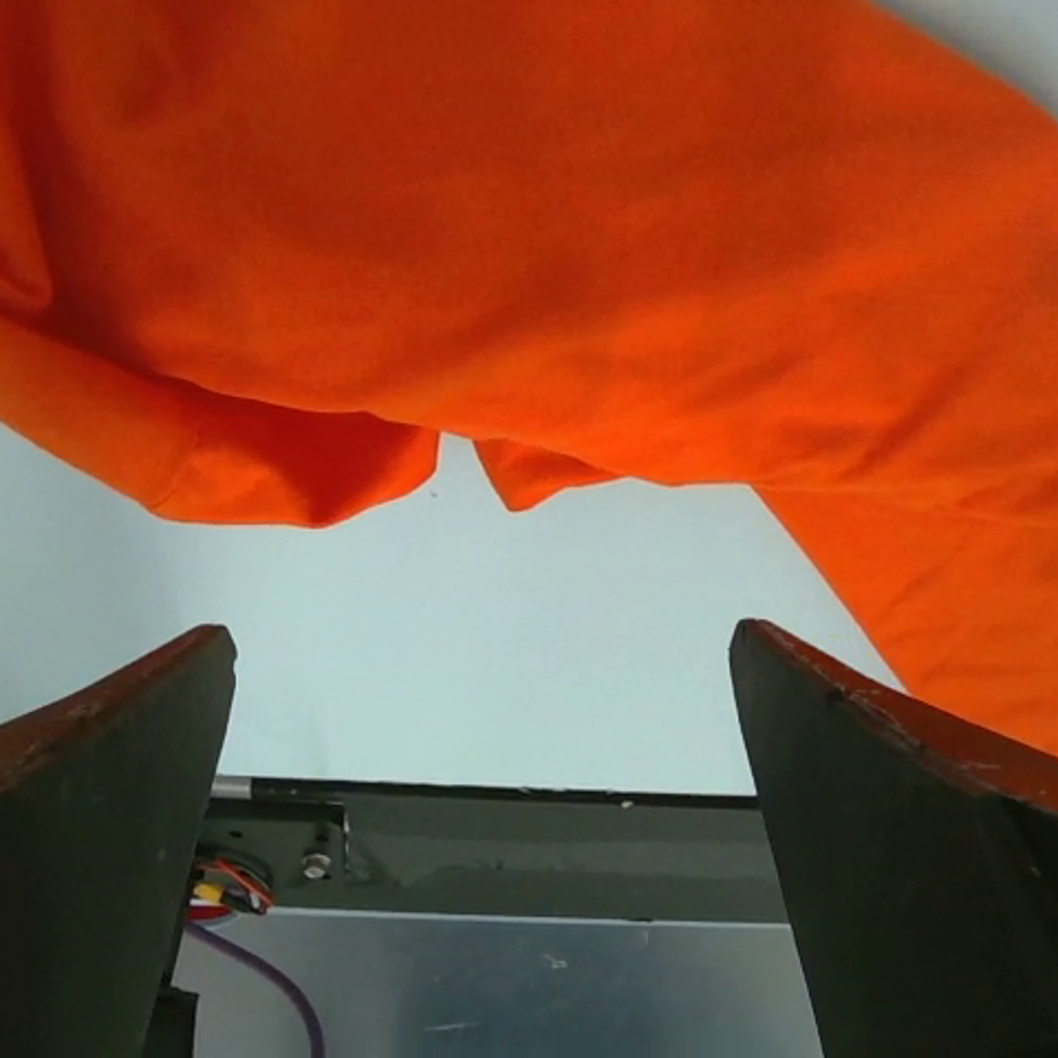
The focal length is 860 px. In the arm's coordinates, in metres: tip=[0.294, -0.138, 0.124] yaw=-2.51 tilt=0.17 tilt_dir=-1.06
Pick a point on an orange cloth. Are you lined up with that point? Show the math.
Orange cloth: pixel (241, 247)
Going straight down, the gripper lands at: (476, 438)
Gap right in the picture ≈ -0.042 m
Gap up in the picture ≈ 0.049 m
Picture right, in the arm's axes = (cos(yaw), sin(yaw)) = (cos(-2.51), sin(-2.51)) = (-0.807, -0.590)
Picture up, in the arm's axes = (-sin(yaw), cos(yaw)) = (0.590, -0.807)
Move = gap right * picture right + gap up * picture up = -0.042 * (-0.807, -0.590) + 0.049 * (0.590, -0.807) = (0.063, -0.015) m
New position = tip + move = (0.294, -0.138) + (0.063, -0.015) = (0.357, -0.153) m
Length of the move = sqrt(0.063^2 + (-0.015)^2) = 0.065 m
Lined up (within 0.02 m)? 0.065 >= 0.02, so no
